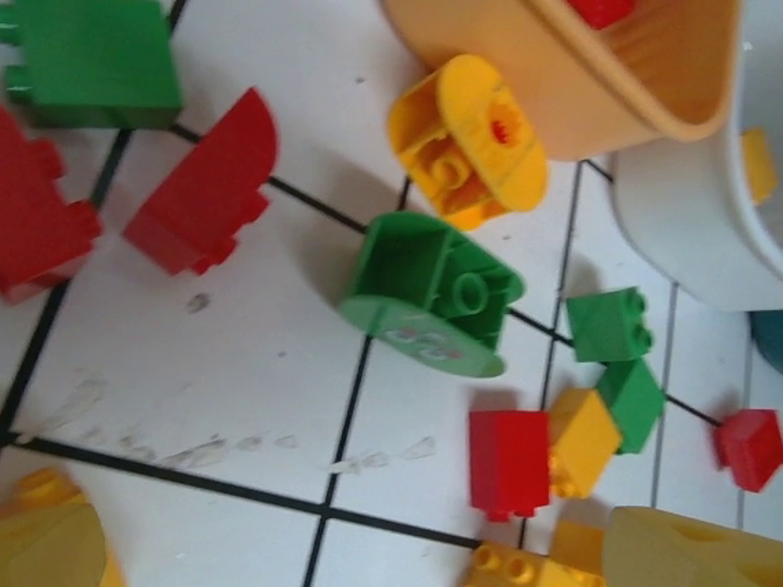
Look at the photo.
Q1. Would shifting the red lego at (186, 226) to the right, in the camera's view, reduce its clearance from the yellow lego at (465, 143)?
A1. Yes.

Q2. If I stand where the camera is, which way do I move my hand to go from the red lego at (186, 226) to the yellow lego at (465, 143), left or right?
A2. Right.

